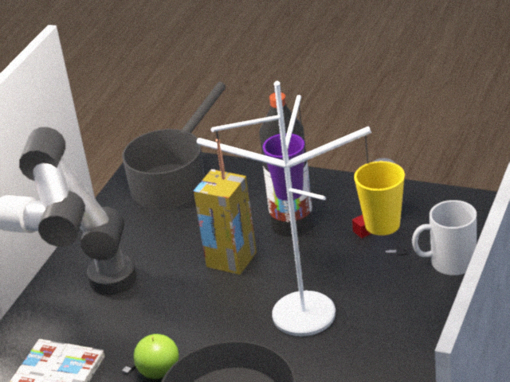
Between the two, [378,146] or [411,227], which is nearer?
[411,227]

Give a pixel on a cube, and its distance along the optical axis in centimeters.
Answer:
(360, 227), 266.4 centimeters

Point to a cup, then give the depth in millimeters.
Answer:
[380, 196], 2265 millimeters

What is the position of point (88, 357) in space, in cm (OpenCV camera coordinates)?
(-30.9, 30.9, 245.5)

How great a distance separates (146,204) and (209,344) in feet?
1.724

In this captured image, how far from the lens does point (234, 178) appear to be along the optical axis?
256.5 centimetres

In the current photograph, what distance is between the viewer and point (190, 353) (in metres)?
2.391

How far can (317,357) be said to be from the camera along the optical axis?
2.412 meters

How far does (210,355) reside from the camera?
2.404m

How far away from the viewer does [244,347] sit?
2.401 metres

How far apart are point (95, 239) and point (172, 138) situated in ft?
1.462

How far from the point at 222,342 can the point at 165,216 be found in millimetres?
481

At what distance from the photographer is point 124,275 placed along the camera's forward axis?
2611 millimetres

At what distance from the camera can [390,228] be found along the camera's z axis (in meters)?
2.320

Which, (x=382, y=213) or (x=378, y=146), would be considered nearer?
(x=382, y=213)

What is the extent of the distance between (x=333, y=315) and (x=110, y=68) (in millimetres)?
2721

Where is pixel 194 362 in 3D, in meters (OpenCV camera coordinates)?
(-0.109, 0.310, 2.395)

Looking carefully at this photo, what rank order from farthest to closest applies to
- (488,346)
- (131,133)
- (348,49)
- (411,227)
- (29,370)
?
(348,49), (131,133), (411,227), (29,370), (488,346)

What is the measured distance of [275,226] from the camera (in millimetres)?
2713
